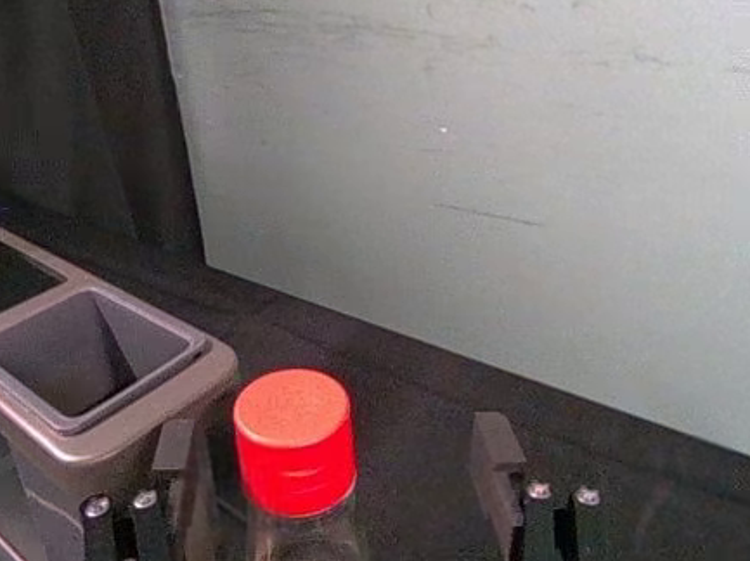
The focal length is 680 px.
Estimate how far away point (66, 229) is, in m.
0.684
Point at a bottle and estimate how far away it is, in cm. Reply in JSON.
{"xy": [295, 444], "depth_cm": 16.3}
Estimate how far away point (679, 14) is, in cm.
55.9
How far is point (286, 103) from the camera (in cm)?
86.0
